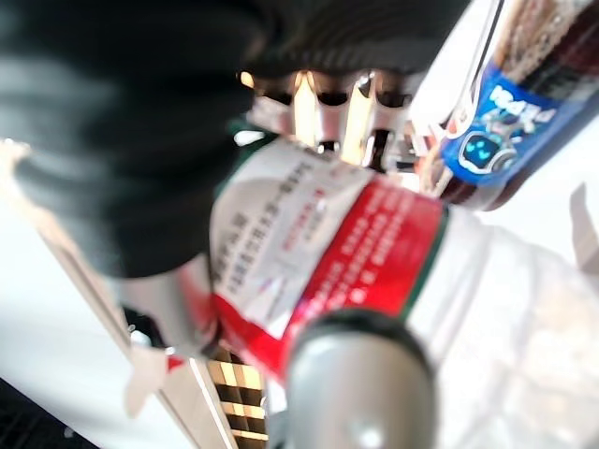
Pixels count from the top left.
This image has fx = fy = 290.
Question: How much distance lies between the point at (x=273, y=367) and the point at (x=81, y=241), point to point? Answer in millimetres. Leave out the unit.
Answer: 61

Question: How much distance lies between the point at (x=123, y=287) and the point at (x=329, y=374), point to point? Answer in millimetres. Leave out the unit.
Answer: 50

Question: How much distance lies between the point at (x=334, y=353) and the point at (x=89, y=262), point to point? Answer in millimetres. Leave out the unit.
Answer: 58

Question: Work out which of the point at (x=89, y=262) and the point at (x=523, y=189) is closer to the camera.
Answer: point at (x=89, y=262)

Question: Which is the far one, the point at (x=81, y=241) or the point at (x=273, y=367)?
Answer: point at (x=273, y=367)

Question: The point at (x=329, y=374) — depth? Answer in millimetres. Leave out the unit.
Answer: 63

